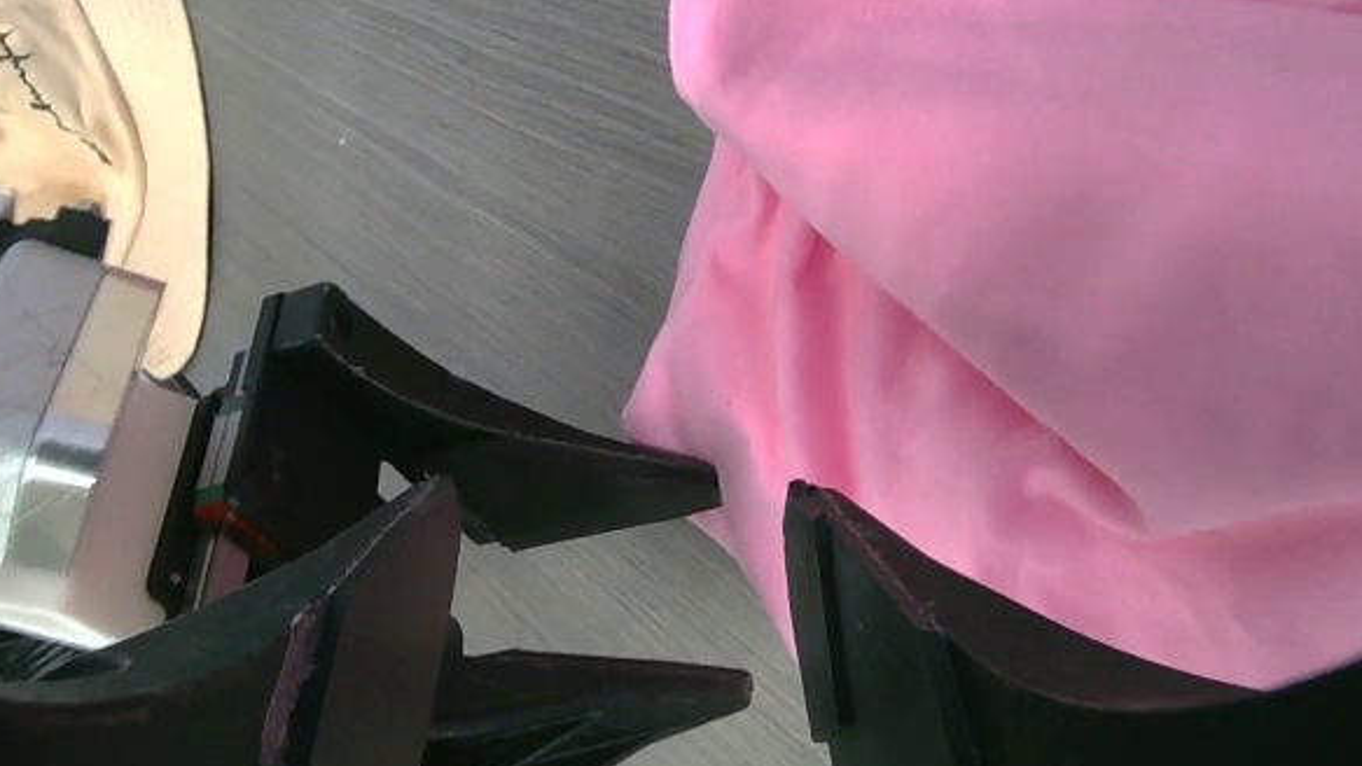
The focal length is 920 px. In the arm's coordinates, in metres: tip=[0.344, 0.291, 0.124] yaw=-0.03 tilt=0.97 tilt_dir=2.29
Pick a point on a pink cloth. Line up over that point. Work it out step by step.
Pink cloth: pixel (1033, 274)
Going straight down, the gripper lands at: (852, 423)
Gap right in the picture ~ 0.039 m
Gap up in the picture ~ 0.035 m
Picture right, in the arm's axes = (cos(yaw), sin(yaw)) = (cos(-0.03), sin(-0.03)) = (1.000, -0.030)
Picture up, in the arm's axes = (-sin(yaw), cos(yaw)) = (0.030, 1.000)
Move = gap right * picture right + gap up * picture up = 0.039 * (1.000, -0.030) + 0.035 * (0.030, 1.000) = (0.040, 0.034) m
Target = tip + move = (0.344, 0.291) + (0.040, 0.034) = (0.384, 0.325) m
Distance to move = sqrt(0.040**2 + 0.034**2) = 0.052 m
Already lined up (within 0.02 m)? 0.052 >= 0.02, so no
